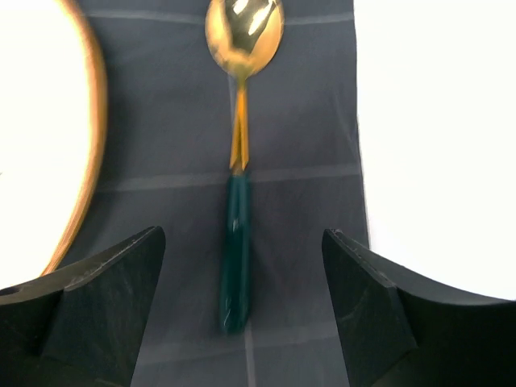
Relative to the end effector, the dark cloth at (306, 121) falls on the right.
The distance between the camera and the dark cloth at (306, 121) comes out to 173 millimetres.
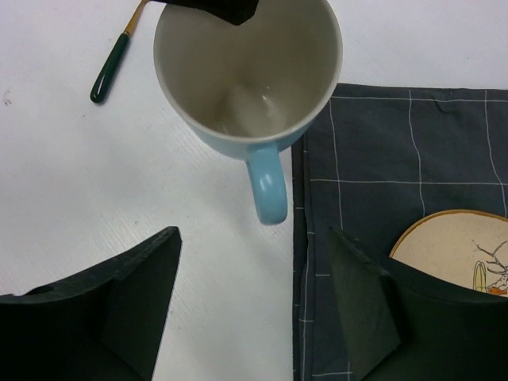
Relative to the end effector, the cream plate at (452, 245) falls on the right.
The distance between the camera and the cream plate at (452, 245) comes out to 316 millimetres.
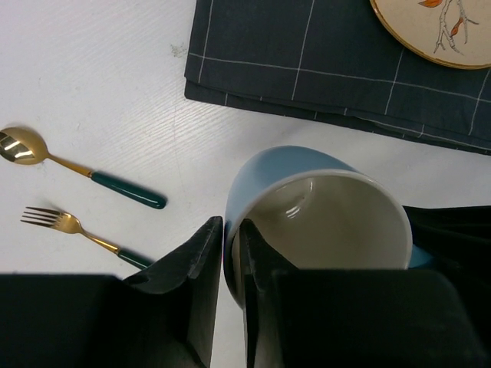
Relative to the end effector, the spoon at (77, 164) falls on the left.
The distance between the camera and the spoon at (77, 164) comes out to 326 millimetres.
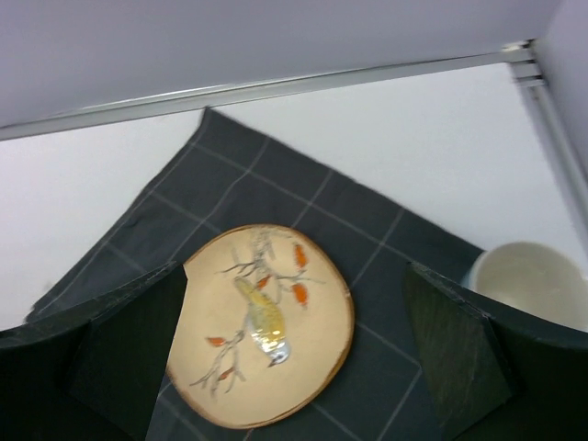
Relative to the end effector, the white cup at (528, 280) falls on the right.
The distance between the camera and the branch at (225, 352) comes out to 369 millimetres.
